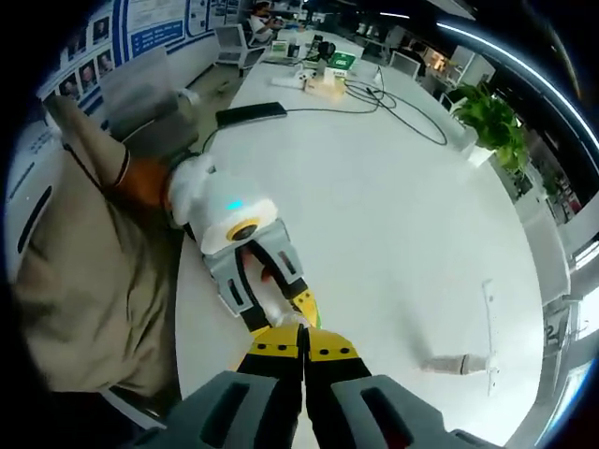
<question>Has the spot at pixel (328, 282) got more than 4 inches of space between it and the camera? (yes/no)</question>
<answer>Yes</answer>
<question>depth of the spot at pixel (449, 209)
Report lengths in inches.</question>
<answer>Depth: 14.9 inches.</answer>
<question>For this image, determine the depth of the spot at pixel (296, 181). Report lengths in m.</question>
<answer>The spot at pixel (296, 181) sits about 0.318 meters away.</answer>
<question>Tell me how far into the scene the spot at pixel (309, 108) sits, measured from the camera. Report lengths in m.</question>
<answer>Roughly 0.448 meters from the viewpoint.</answer>
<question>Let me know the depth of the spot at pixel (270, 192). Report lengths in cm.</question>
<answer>Maybe 29.8 centimeters.</answer>
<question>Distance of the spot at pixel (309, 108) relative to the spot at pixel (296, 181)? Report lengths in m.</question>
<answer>Around 0.273 meters, point to point.</answer>
